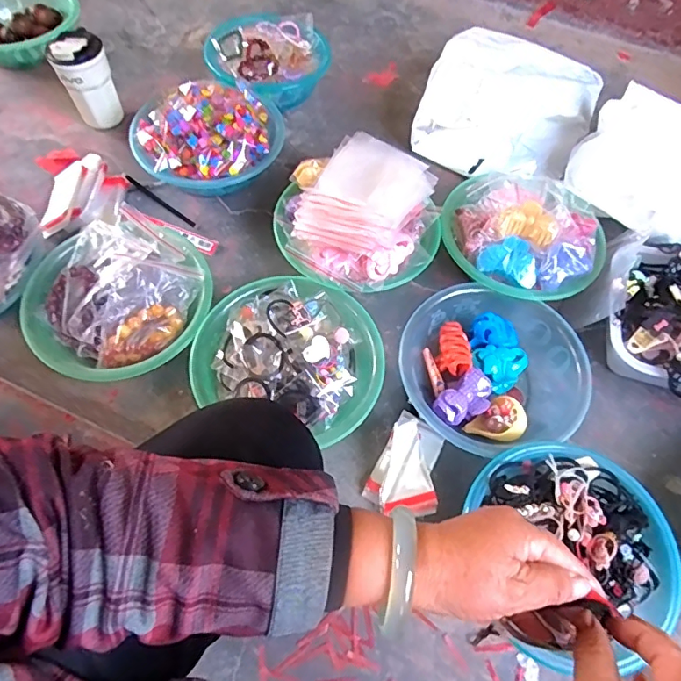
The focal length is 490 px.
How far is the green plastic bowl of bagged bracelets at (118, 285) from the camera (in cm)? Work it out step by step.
Edge pixels: (181, 236), (49, 368)
Physical size ≈ 25.3 cm
Size in the image = sqrt((181 - 49)^2 + (368 - 236)^2) = 187 px
Distance from the camera = focal length * physical size / size in the image = 490 * 25.3 / 187 = 66.3 cm
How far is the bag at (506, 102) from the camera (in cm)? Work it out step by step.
Edge pixels: (429, 74), (588, 132)
Physical size ≈ 29.6 cm
Size in the image = sqrt((588 - 429)^2 + (132 - 74)^2) = 169 px
Distance from the camera = focal length * physical size / size in the image = 490 * 29.6 / 169 = 85.8 cm
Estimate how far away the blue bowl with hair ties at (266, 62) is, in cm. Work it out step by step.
Edge pixels: (203, 58), (331, 58)
Physical size ≈ 23.5 cm
Size in the image = 331 - 203 = 128 px
Distance from the camera = focal length * physical size / size in the image = 490 * 23.5 / 128 = 90.0 cm
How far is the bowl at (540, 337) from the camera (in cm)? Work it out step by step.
Edge pixels: (399, 372), (592, 373)
Physical size ≈ 25.8 cm
Size in the image = sqrt((592 - 399)^2 + (373 - 372)^2) = 193 px
Distance from the camera = focal length * physical size / size in the image = 490 * 25.8 / 193 = 65.5 cm
